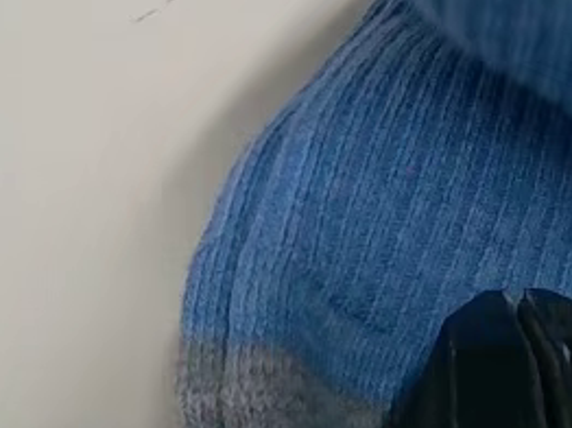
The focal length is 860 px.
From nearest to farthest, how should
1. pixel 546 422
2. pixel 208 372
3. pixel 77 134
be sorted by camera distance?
pixel 546 422 < pixel 208 372 < pixel 77 134

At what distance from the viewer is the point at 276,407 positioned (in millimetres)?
83

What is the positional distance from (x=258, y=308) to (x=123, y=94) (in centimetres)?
5.1

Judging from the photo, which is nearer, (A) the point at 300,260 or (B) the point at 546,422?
(B) the point at 546,422

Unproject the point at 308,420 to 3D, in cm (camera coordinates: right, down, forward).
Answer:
(0.2, 2.0, 8.4)

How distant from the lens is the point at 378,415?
87 millimetres

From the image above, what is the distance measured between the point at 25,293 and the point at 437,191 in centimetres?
4.9

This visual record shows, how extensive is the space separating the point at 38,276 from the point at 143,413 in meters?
0.024

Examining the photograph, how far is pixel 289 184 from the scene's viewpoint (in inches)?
3.91

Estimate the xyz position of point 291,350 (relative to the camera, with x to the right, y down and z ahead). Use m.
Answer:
(0.001, 0.014, 0.087)

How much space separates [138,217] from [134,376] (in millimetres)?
23

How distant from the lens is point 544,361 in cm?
7.3

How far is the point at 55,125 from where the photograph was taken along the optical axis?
125mm

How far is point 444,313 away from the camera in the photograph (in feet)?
0.314

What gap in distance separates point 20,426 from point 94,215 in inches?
1.12

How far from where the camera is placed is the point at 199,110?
12.6 cm

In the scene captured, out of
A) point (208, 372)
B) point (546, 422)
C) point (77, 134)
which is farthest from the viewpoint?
point (77, 134)

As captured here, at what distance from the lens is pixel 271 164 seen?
102mm

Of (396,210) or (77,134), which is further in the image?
(77,134)

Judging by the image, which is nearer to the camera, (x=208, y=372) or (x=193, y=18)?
(x=208, y=372)

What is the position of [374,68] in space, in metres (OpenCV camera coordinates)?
(0.011, -0.018, 0.107)

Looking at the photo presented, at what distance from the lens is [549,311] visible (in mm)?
82

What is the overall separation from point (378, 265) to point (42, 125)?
0.177 ft
